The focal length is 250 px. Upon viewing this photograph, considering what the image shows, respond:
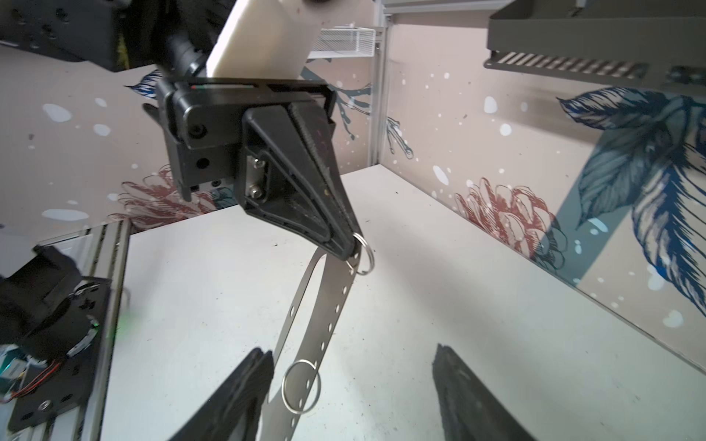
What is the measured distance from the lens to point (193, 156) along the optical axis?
126 mm

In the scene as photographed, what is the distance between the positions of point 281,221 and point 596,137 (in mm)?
538

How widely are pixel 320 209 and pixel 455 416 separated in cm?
9.3

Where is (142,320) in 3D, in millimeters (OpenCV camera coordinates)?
(-337, 156, 399)

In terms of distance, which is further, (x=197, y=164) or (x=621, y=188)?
(x=621, y=188)

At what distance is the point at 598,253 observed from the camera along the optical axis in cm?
44.9

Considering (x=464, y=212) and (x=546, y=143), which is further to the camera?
(x=464, y=212)

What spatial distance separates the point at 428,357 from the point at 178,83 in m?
0.40

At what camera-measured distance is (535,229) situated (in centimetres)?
52.9

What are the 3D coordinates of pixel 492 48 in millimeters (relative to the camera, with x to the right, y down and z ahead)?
(206, -231, 363)

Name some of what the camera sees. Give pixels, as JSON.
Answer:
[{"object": "split ring", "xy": [360, 254]}]

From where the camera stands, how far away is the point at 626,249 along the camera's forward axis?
16.40 inches

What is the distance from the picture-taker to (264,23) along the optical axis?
112 millimetres

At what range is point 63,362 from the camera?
333 mm

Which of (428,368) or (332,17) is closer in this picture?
(332,17)

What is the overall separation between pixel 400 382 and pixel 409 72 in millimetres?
693

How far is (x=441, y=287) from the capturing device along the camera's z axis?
1.505ft

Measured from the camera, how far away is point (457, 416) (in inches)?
3.08
